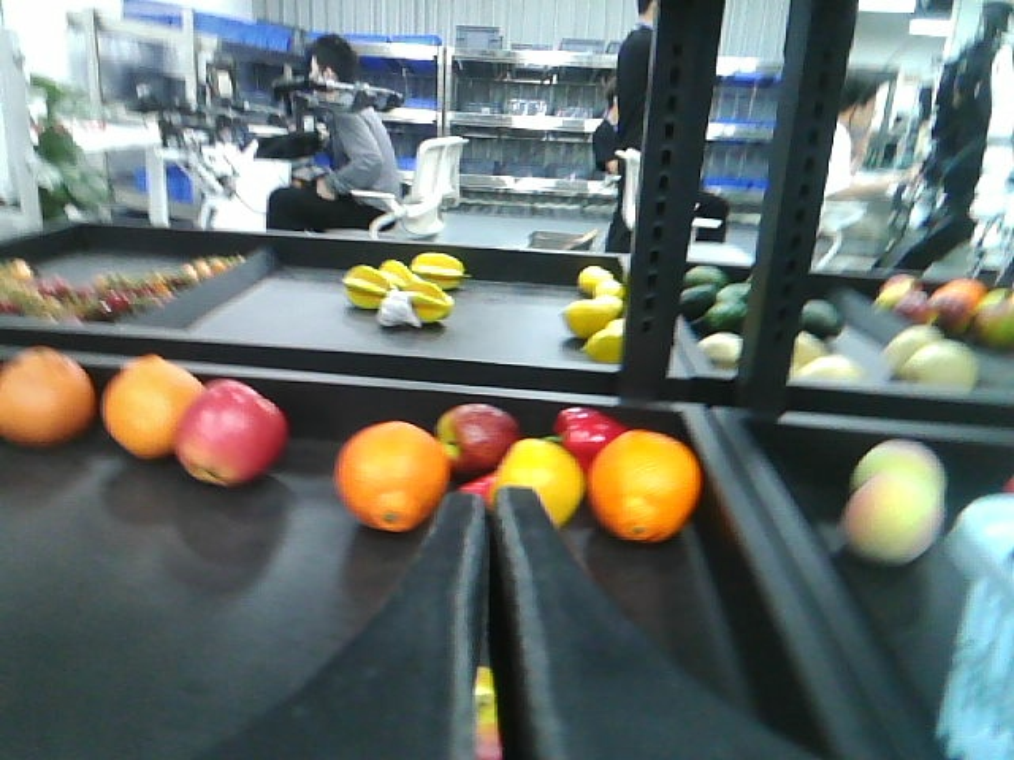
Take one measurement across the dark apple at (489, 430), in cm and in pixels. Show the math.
Actual size ≈ 6.5 cm
Edge pixels: (455, 447), (514, 419)
Apparent size = sqrt((514 - 455)^2 + (447 - 419)^2) = 65 px
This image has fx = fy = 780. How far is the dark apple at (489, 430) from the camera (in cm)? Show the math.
Distance from the camera = focal length * actual size / apparent size = 780 * 6.5 / 65 = 78.0 cm
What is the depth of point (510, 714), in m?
0.079
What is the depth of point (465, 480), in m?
0.755
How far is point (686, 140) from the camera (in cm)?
75.3
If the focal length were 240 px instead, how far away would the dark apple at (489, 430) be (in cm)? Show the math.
Distance from the camera = focal length * actual size / apparent size = 240 * 6.5 / 65 = 24.0 cm
